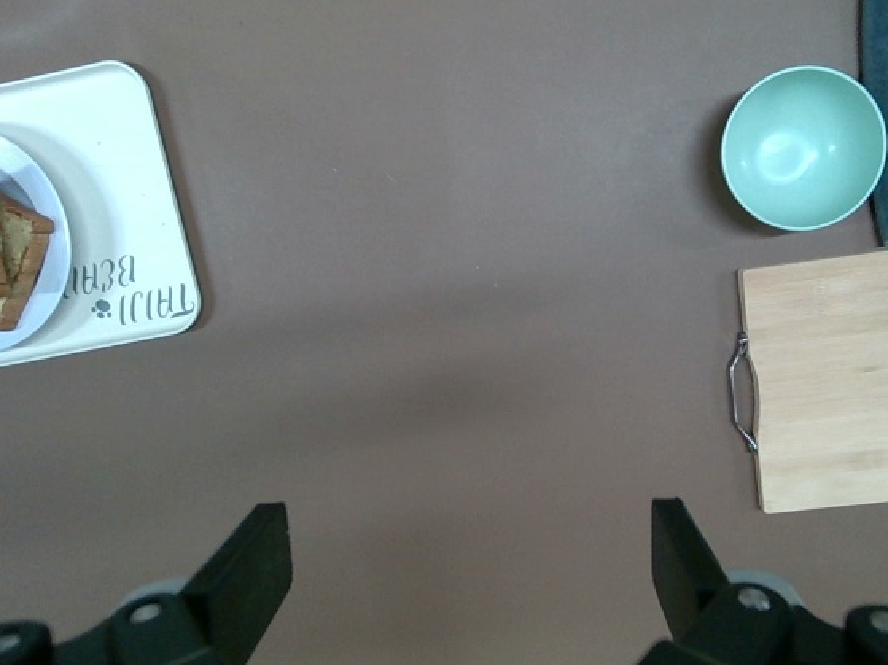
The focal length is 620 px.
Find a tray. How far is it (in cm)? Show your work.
Location: (86, 124)
Edges: (52, 74), (103, 348)
Size in the image = √((103 − 52)² + (348 − 74)²) = 279 px
Actual size ≈ 26.8 cm
Depth = focal length × actual size / size in the image = 620 × 26.8 / 279 = 59.6 cm
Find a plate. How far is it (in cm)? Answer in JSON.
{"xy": [26, 183], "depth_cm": 59.7}
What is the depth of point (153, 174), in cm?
58.9
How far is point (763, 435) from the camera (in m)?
0.578
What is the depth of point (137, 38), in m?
0.579
